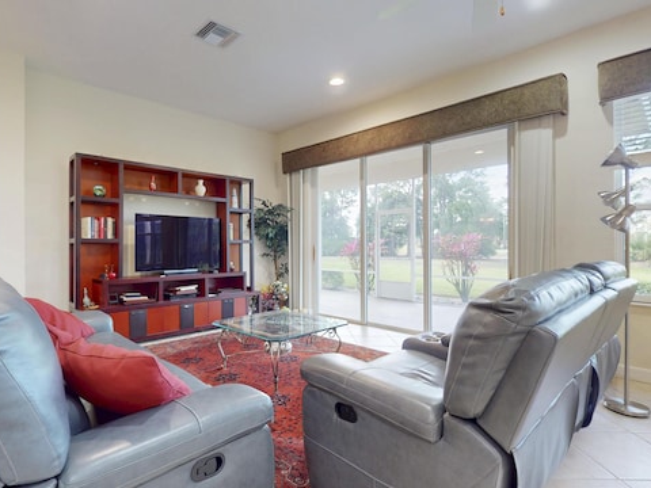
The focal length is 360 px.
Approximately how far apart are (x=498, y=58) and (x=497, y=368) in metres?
3.46

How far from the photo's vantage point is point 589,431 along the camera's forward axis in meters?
2.29

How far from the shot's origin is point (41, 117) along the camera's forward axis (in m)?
3.46

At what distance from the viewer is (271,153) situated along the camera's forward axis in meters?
5.73

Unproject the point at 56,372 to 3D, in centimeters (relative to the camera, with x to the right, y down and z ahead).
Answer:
(-73, 35, 92)

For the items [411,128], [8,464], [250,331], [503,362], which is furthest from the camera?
[411,128]

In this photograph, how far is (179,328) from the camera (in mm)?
3998

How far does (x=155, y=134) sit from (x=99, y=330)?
287cm

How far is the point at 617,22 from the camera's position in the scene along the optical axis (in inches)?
123

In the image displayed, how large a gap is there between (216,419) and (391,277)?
13.1 feet

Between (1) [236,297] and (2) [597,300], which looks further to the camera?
(1) [236,297]

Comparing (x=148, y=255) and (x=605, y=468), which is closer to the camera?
(x=605, y=468)

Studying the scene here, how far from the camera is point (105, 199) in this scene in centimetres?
357

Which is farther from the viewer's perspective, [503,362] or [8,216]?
[8,216]

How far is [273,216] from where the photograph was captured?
5406mm

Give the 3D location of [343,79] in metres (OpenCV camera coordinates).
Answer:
(0.18, -1.77, 3.97)

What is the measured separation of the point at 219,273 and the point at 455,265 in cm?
285

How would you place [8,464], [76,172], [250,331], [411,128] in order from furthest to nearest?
[411,128] > [76,172] > [250,331] > [8,464]

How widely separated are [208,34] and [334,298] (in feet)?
12.2

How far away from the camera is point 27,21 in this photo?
2624mm

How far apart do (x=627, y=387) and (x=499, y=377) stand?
2.03 meters

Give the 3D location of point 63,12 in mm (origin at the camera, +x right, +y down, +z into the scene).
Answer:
(-1992, -1751, 2569)

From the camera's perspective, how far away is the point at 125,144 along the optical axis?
4.10m
